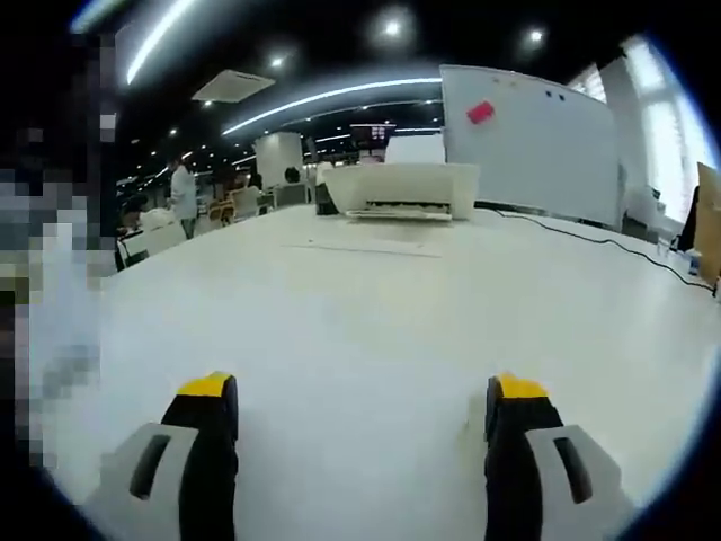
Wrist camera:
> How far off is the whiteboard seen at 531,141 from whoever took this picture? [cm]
63.6
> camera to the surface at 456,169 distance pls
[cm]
50.1
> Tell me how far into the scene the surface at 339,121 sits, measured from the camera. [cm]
470.3
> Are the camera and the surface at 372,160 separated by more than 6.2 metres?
no
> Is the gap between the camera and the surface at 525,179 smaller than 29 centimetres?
no
